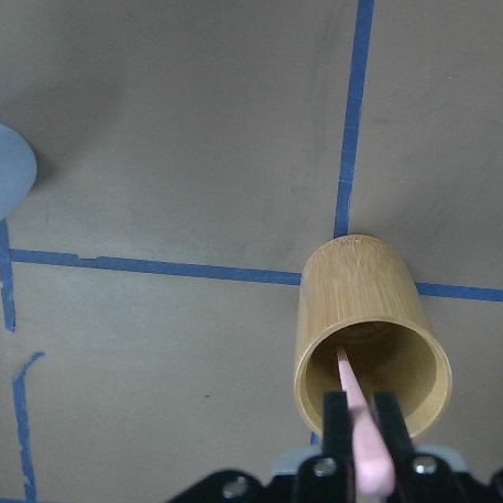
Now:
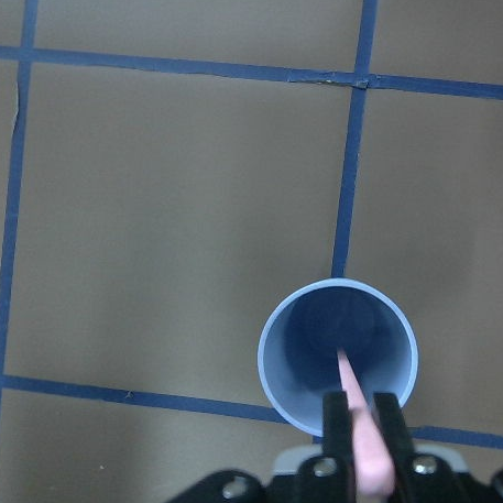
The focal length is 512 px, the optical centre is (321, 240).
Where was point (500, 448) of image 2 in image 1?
[171, 274]
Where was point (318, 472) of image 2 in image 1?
on the gripper
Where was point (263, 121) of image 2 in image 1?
out of view
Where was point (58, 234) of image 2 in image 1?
out of view
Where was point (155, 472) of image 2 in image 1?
out of view
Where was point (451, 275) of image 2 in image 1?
[103, 111]
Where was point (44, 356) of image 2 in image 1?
out of view
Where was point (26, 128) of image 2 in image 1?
out of view
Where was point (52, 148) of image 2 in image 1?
out of view
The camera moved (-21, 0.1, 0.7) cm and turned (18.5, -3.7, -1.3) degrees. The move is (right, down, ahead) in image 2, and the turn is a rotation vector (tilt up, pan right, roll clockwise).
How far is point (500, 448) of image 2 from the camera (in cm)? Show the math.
Same point in image 1: (171, 274)
Lens distortion: small
With the camera's turn undone = (171, 274) rotated by (-18.5, 3.7, 1.3) degrees = (194, 444)
Shift in x = 194 - 500 = -306 px
Pixels from centre = 194 - 321 = -127 px
Depth = (focal length × move right - pixels from centre × move ahead) / shift = (512 × (-21) - (-127) × 0.7) / (-306) = (-10752 - (-88.9)) / (-306) = -10663.1 / (-306) = 34.8 cm
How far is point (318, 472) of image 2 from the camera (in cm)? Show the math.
Same point in image 1: it moves with the camera, so can't triangulate
Depth by eye ≈ 11.1 cm
